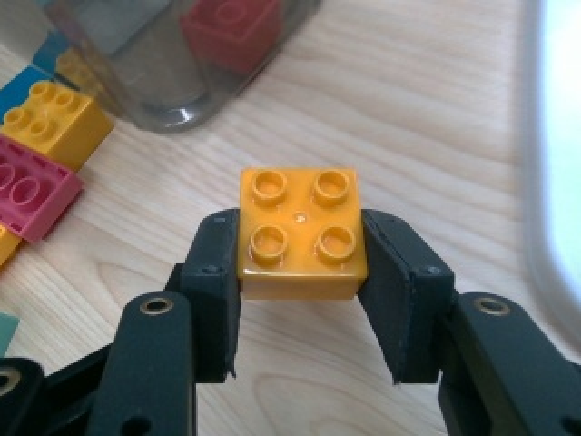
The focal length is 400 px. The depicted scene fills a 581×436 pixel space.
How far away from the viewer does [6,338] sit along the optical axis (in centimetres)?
13.7

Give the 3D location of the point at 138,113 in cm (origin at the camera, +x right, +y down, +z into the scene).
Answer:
(-6.0, -4.2, 15.3)

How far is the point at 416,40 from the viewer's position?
0.595 feet

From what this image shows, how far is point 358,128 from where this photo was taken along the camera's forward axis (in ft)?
0.536

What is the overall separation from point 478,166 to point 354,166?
45 millimetres

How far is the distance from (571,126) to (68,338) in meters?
0.194

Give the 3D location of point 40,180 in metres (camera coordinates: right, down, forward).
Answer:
(-0.103, -0.015, 0.156)

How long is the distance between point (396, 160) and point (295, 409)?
0.096 meters

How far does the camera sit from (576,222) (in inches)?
5.05

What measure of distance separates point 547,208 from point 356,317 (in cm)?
7.0

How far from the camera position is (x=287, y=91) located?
0.580 feet

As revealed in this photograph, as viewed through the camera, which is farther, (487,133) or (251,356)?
(487,133)

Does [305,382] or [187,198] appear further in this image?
[187,198]

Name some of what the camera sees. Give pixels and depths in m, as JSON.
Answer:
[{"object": "red long brick", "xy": [6, 182], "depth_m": 0.164}]

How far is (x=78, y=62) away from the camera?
5.28 inches

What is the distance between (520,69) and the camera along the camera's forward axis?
0.168m

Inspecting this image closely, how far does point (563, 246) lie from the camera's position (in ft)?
0.408

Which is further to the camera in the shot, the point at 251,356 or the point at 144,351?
the point at 251,356
